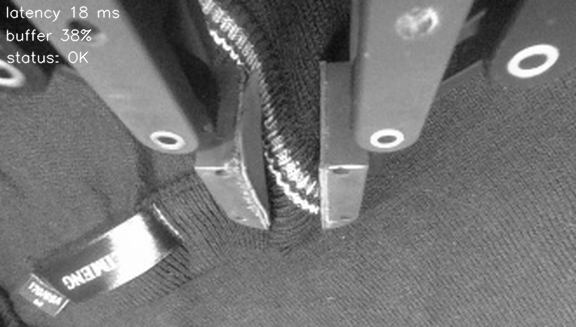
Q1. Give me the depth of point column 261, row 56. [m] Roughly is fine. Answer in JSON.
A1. {"result_m": 0.10}

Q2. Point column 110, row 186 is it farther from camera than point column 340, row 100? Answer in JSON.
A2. {"result": true}

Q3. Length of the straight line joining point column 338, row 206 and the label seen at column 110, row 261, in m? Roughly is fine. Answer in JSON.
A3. {"result_m": 0.09}

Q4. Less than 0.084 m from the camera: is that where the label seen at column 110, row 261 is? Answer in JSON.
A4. {"result": false}

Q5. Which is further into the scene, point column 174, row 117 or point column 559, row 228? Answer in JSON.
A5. {"result": "point column 559, row 228"}

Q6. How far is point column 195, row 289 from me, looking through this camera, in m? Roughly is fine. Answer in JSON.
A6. {"result_m": 0.14}

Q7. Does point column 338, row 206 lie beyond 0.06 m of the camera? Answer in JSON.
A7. {"result": true}

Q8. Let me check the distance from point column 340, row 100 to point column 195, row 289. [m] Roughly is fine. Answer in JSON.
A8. {"result_m": 0.10}

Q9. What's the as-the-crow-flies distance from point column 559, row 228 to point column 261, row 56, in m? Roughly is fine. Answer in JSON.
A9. {"result_m": 0.09}

